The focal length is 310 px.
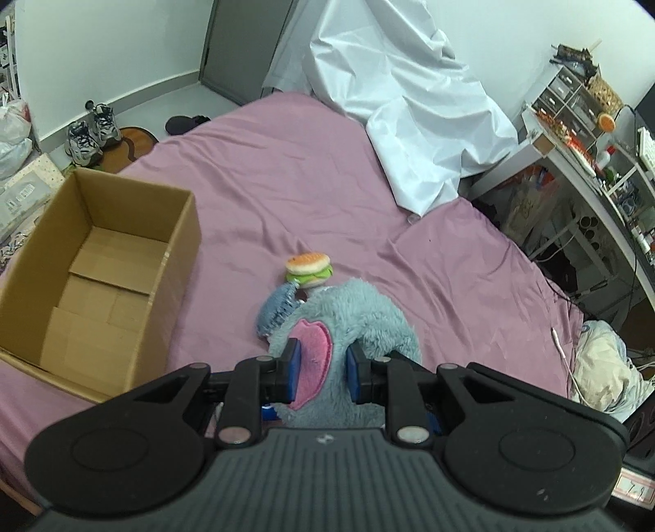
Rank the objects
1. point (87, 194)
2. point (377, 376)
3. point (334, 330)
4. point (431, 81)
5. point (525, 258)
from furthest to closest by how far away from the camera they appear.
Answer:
point (431, 81) → point (525, 258) → point (87, 194) → point (334, 330) → point (377, 376)

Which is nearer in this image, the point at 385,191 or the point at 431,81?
the point at 385,191

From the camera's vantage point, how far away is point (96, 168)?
32.37 inches

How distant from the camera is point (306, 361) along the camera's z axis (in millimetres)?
137

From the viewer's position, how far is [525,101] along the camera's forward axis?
0.671 metres

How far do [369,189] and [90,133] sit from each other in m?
1.053

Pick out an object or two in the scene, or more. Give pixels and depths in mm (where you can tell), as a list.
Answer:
- cluttered white desk [593, 164]
- fluffy blue-grey plush toy [360, 319]: 145 mm
- small burger plush [309, 268]: 309 mm
- white sheet [401, 102]: 599 mm

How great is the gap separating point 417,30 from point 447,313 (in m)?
0.753

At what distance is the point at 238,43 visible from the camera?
1067 mm

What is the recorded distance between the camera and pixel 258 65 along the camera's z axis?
1103mm

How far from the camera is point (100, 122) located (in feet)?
2.668

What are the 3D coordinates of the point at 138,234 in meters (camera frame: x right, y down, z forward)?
(-0.214, -0.045, 0.304)

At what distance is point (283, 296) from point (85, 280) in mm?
228

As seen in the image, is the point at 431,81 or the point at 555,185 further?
the point at 555,185

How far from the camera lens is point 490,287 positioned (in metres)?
0.456

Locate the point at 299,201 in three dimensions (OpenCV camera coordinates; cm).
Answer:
(-3.4, -10.0, 41.7)

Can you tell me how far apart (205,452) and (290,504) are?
22 millimetres

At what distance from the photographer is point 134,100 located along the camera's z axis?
102.9 cm
